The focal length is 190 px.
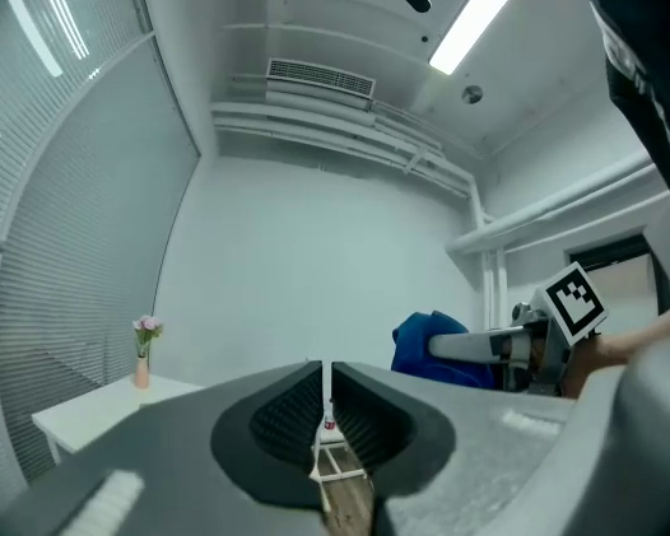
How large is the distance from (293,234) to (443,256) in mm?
1681

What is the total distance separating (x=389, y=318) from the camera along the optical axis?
5.586 feet

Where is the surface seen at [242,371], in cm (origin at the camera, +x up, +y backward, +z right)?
(-79.9, -128.4, -70.1)

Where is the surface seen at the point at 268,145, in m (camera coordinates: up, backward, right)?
(1.299, -1.759, -0.698)

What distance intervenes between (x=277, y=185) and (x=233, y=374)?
5.527 feet

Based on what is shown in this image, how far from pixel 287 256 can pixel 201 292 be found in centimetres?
74.6

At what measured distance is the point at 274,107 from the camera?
1327 mm

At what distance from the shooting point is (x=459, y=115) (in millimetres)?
1610

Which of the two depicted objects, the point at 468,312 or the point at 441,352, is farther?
the point at 468,312

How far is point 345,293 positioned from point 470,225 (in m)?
2.010

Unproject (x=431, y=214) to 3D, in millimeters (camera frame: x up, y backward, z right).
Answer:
(637, -2140, 1155)

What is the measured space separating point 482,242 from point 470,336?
2.105 metres

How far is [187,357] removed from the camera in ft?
3.845

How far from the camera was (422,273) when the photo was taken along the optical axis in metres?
1.920

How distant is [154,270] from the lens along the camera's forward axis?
1.056 metres

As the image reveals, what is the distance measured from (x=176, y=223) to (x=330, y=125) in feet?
5.084

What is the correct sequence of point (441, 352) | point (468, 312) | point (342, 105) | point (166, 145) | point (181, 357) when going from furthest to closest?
point (468, 312)
point (342, 105)
point (181, 357)
point (166, 145)
point (441, 352)

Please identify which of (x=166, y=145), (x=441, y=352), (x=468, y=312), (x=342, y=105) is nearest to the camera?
(x=441, y=352)

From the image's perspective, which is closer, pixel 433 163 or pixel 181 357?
pixel 181 357

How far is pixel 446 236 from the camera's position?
7.042ft

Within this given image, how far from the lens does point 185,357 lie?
116.5cm

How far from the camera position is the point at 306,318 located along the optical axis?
150.4 cm
